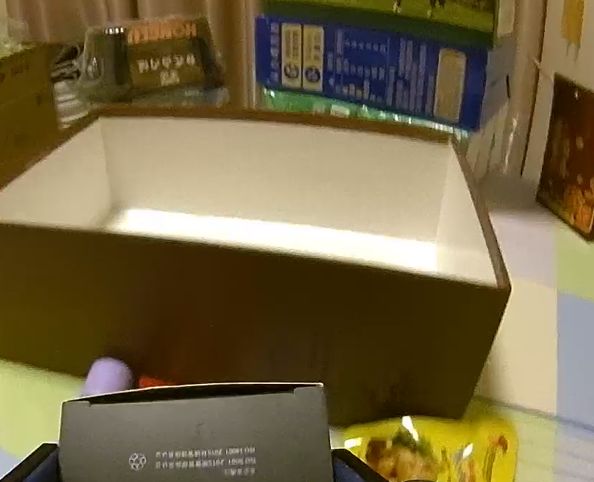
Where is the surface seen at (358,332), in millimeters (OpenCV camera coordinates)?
(33, 47, 277)

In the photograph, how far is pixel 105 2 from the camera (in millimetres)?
1570

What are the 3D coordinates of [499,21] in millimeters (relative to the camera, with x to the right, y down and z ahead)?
(208, -223, 476)

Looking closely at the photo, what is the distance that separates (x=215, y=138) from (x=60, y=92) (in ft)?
3.98

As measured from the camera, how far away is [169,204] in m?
0.54

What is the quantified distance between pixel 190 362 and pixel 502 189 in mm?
508

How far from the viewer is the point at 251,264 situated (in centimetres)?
26.7

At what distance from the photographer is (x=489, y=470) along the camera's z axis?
10.80 inches

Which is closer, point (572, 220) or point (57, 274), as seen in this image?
point (57, 274)

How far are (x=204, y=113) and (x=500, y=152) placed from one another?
0.48m

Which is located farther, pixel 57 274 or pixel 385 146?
pixel 385 146

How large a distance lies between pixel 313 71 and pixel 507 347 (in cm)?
37.8

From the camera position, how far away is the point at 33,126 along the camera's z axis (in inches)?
53.01

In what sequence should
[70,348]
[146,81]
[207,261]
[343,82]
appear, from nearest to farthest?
[207,261]
[70,348]
[343,82]
[146,81]

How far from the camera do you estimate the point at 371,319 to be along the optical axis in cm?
27.2

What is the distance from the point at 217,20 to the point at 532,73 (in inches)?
36.87

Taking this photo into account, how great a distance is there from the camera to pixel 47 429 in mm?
288

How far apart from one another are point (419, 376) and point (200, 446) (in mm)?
196

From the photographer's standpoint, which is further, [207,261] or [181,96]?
[181,96]

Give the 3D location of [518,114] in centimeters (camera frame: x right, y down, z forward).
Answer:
(64.4, -37.8, 141.2)

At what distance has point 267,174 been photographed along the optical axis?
0.51 m

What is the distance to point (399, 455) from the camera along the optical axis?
11.03 inches

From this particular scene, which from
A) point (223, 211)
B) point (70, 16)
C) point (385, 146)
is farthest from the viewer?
point (70, 16)
